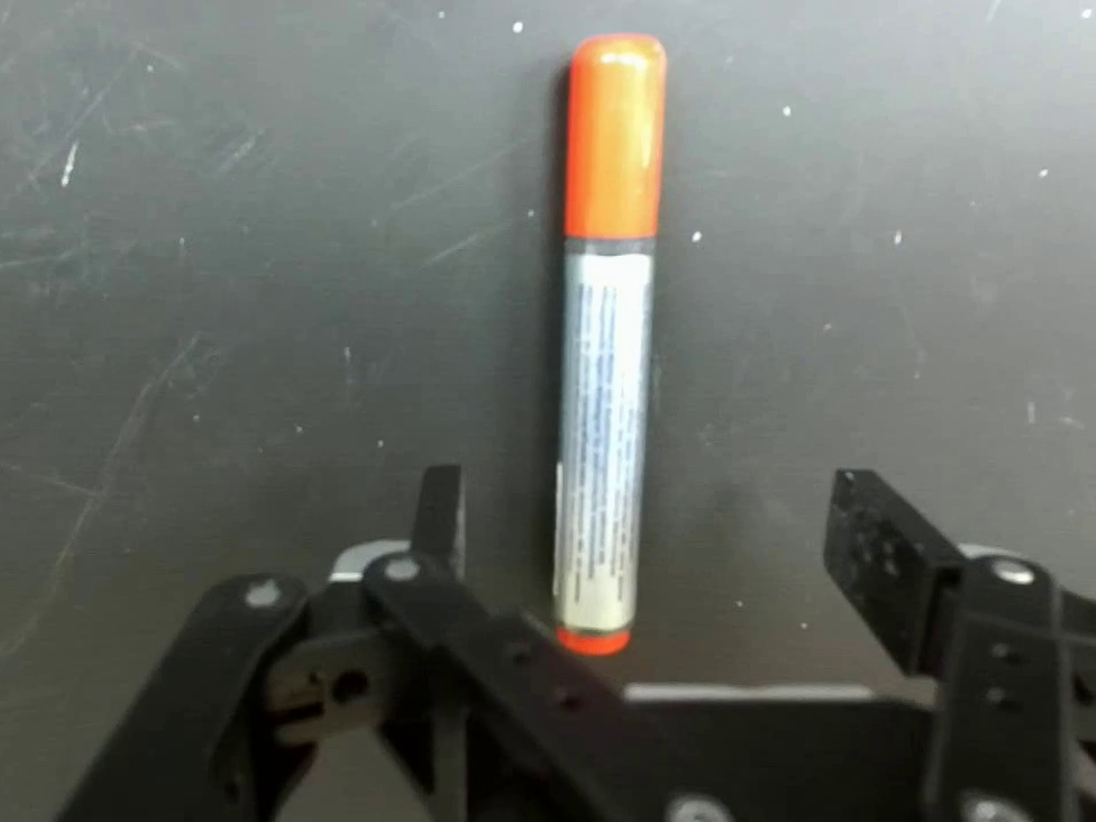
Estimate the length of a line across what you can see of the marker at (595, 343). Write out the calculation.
True span ~ 1.8 cm
Edges: (564, 342), (649, 345)
Span in pixels = sqrt((649 - 564)**2 + (345 - 342)**2) = 85 px
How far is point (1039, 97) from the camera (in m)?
0.18
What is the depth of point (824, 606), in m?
0.21
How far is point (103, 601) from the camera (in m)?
0.19
